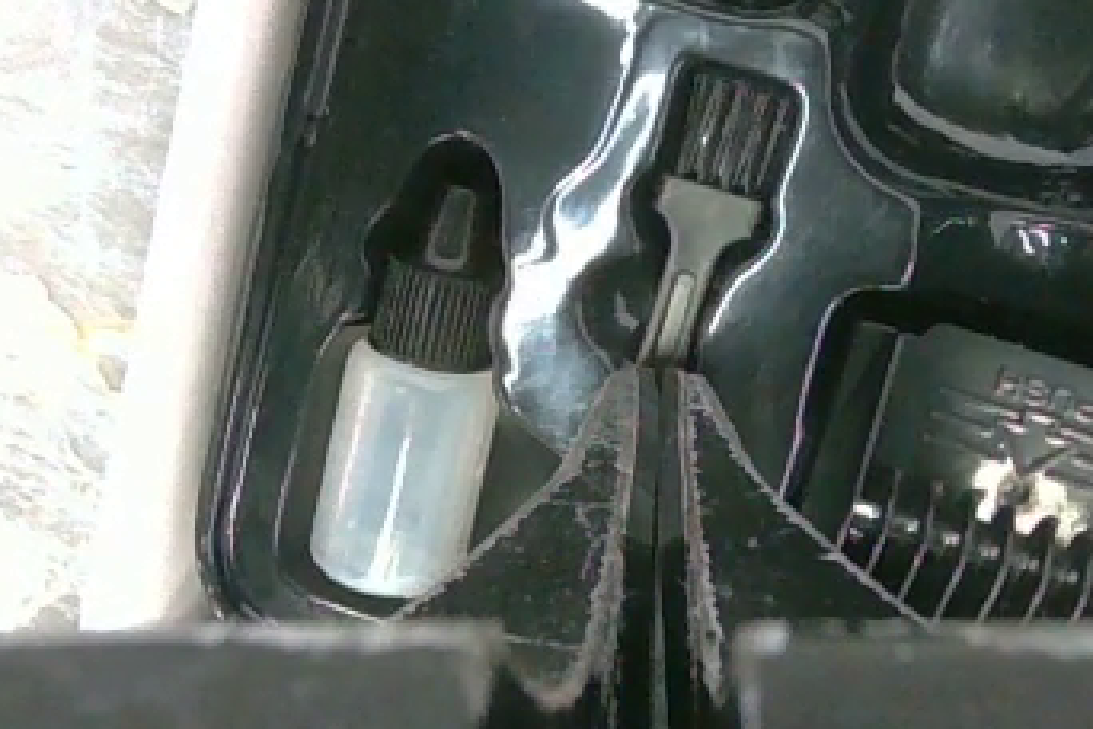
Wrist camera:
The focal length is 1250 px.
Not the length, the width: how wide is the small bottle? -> approximately 1.9 cm
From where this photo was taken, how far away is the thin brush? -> approximately 14.6 cm
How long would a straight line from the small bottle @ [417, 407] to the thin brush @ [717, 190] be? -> approximately 4.7 cm
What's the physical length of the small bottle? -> approximately 5.4 cm
